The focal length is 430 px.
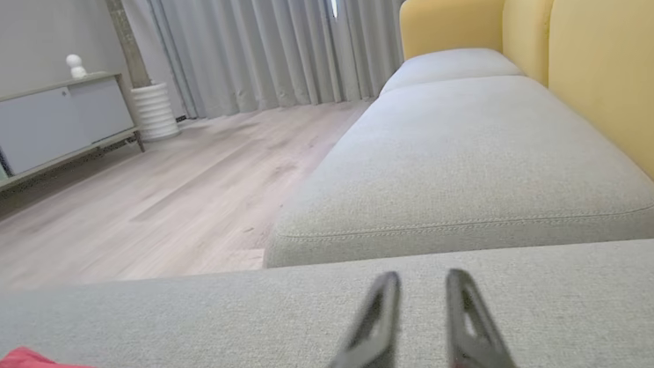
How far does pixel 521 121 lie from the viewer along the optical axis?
0.793m

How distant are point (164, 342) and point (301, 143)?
7.484 feet

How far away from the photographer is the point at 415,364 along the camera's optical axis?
0.787 ft

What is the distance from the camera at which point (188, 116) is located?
418.2cm

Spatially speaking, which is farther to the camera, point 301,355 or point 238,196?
point 238,196

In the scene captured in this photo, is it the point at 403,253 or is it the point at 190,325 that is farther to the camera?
the point at 403,253

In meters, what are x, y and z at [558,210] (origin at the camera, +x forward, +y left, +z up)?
(0.488, -0.280, -0.029)

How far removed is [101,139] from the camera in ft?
9.191

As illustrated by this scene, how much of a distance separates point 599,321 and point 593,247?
0.134m

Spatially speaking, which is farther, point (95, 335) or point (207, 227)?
point (207, 227)

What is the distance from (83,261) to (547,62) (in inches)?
66.17

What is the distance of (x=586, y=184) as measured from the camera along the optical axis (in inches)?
20.20

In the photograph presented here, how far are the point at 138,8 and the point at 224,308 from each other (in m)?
3.900

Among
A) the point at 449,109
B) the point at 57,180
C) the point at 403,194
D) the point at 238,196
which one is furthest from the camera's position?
the point at 57,180

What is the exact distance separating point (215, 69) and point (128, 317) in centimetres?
380.7

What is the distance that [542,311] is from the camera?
26.2cm

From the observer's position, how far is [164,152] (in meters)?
3.034

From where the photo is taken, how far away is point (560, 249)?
1.185 ft

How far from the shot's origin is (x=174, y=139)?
339.7 centimetres

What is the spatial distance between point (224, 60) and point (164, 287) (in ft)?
12.179

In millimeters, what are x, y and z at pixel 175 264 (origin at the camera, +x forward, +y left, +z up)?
(1386, 446, -246)

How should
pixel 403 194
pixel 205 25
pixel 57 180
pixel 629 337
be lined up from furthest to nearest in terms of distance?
1. pixel 205 25
2. pixel 57 180
3. pixel 403 194
4. pixel 629 337

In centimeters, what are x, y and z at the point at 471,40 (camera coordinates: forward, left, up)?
(253.9, -83.8, 83.2)
